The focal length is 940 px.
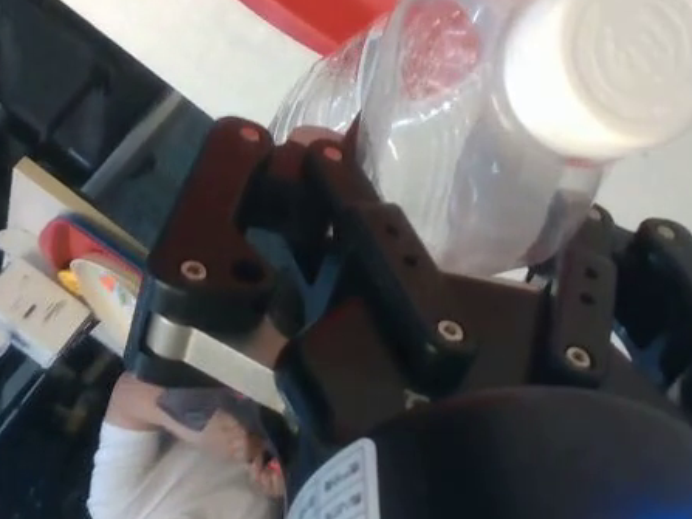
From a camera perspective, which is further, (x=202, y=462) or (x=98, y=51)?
(x=202, y=462)

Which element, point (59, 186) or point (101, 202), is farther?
point (101, 202)

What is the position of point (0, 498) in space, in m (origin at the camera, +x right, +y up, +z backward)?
(-1.651, -1.140, -4.485)

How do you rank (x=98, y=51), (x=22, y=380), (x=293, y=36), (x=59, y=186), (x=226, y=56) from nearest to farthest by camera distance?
(x=293, y=36) → (x=226, y=56) → (x=59, y=186) → (x=98, y=51) → (x=22, y=380)

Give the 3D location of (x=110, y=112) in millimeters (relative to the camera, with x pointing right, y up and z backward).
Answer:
(-404, 252, -1609)

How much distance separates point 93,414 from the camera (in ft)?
15.20

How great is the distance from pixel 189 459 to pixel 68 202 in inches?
32.85

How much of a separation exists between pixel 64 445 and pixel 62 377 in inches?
13.05

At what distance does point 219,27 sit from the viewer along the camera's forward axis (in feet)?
2.08

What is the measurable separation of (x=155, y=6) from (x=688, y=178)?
37.4cm

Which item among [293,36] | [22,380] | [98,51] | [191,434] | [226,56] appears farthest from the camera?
[22,380]

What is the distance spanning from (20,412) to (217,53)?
4.24m

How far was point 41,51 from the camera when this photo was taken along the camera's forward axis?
1.53m

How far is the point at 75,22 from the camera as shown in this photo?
144.8 centimetres

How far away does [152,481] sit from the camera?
192.9 centimetres

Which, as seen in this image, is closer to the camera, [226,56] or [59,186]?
[226,56]

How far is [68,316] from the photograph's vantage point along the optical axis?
4.810 ft

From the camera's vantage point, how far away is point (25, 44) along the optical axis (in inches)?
60.76

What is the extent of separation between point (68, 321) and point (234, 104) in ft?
2.85

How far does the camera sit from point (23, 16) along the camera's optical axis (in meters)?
1.48

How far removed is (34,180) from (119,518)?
88.2 centimetres

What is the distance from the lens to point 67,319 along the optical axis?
1.47 metres

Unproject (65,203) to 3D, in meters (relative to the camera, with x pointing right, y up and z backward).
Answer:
(-0.388, 0.077, -1.296)
